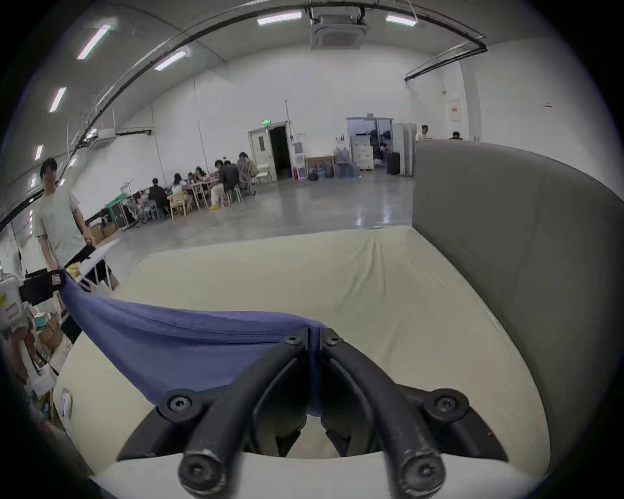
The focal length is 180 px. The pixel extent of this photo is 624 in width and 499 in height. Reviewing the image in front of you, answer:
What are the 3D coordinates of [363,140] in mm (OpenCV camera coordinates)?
(1946, -4120, 6023)

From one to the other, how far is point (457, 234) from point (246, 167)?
507.8 cm

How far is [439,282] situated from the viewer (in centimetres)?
57.9

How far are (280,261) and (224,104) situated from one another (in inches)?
288.14

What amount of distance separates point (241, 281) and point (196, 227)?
127.00 inches

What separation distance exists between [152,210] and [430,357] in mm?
6954

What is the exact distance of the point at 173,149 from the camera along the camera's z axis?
17.991ft

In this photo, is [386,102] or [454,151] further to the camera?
[386,102]

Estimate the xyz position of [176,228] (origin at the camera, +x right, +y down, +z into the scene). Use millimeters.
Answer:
(-3029, -469, 3425)

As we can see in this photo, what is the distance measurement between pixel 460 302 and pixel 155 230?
18.958ft

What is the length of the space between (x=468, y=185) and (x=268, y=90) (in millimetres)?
7094

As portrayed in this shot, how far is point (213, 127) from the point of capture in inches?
207.61

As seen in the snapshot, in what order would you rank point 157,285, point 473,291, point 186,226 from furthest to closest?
point 186,226
point 157,285
point 473,291

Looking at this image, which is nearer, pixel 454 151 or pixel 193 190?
pixel 454 151

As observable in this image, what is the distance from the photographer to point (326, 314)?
55.2 cm

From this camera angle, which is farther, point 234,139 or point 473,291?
point 234,139

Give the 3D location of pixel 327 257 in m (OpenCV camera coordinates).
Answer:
(0.069, 0.033, 0.835)

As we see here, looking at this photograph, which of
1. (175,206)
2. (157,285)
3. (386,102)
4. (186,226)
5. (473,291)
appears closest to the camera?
(473,291)

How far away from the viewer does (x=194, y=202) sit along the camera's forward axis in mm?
4835

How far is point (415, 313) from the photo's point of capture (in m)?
0.491

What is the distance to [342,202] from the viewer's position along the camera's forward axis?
3350 millimetres

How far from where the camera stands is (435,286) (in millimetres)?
567

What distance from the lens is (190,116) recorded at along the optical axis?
16.088 ft
